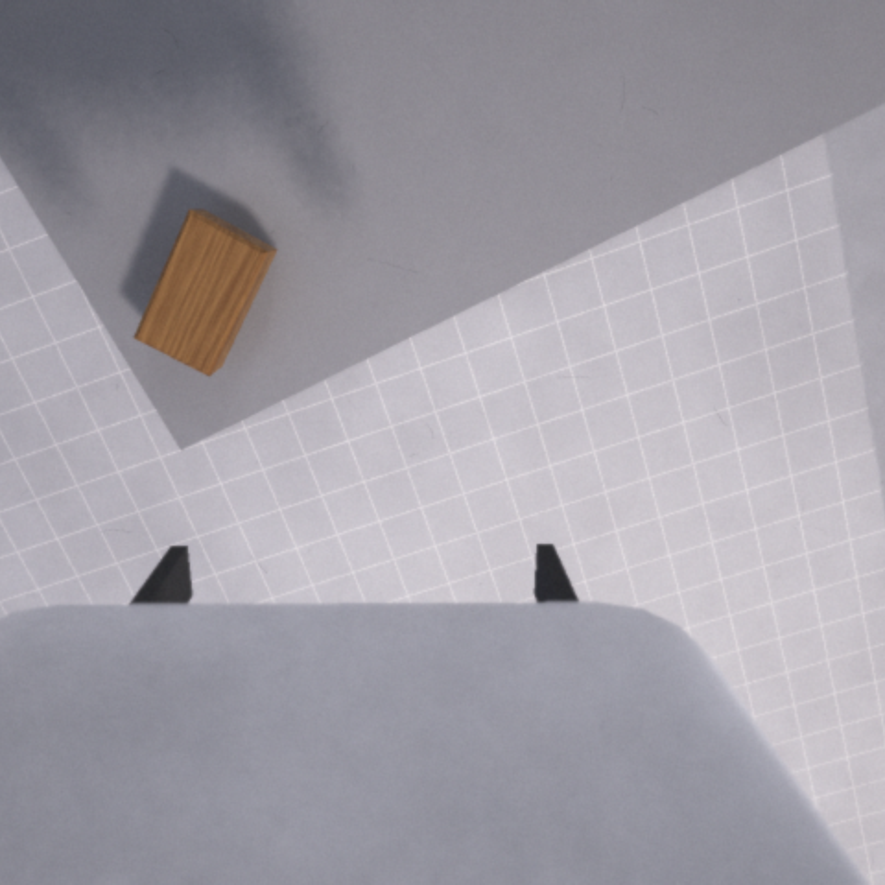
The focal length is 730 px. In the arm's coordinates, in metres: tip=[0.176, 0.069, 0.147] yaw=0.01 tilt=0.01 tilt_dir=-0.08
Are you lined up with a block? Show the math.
Block: pixel (205, 292)
Where the gripper would land: (378, 422)
Gap right in the picture ≈ -0.055 m
Gap up in the picture ≈ 0.052 m
Picture right, in the arm's axes = (cos(yaw), sin(yaw)) = (cos(0.01), sin(0.01)) = (1.000, 0.010)
Picture up, in the arm's axes = (-sin(yaw), cos(yaw)) = (-0.010, 1.000)
Move = gap right * picture right + gap up * picture up = -0.055 * (1.000, 0.010) + 0.052 * (-0.010, 1.000) = (-0.056, 0.051) m
Goal = tip + move = (0.176, 0.069) + (-0.056, 0.051) = (0.120, 0.120) m
Distance to move = sqrt((-0.056)^2 + 0.051^2) = 0.076 m
Lined up (within 0.02 m)? 0.076 >= 0.02, so no
